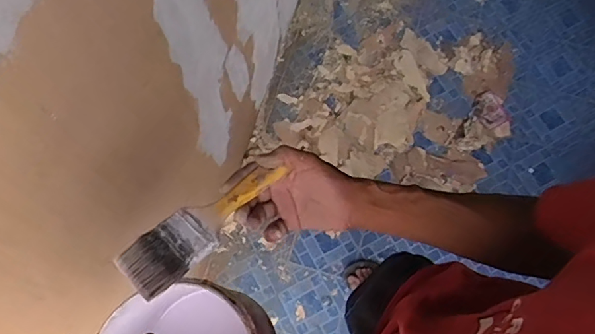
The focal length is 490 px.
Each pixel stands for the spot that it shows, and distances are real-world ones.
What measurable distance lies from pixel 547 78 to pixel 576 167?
338 mm

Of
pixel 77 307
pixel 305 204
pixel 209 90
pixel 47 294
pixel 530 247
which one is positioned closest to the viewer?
pixel 530 247

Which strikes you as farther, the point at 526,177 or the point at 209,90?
the point at 526,177

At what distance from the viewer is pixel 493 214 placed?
49.0 cm

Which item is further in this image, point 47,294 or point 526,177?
point 526,177

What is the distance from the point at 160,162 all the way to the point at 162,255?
0.488m

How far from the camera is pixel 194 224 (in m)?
0.488

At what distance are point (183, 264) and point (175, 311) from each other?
0.778ft

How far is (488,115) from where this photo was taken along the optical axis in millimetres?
1688

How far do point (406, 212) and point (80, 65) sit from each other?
419 millimetres

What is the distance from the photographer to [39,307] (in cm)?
63.7

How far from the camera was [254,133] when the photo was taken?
1648 mm

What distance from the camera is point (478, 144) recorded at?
165.5 cm

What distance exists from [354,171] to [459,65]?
0.575m

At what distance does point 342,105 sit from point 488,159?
0.521m

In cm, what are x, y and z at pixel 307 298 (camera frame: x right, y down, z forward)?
(2.9, 40.4, 149.9)

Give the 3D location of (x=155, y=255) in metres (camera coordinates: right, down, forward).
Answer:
(-0.136, 0.084, 0.468)

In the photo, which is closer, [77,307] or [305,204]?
[305,204]

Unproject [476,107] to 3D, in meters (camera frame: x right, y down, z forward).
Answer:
(0.621, -0.206, 1.700)

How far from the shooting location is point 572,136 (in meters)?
1.670

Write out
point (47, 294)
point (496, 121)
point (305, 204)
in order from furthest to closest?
point (496, 121) → point (47, 294) → point (305, 204)

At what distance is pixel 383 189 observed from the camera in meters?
0.513

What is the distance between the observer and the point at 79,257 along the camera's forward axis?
70.6 centimetres
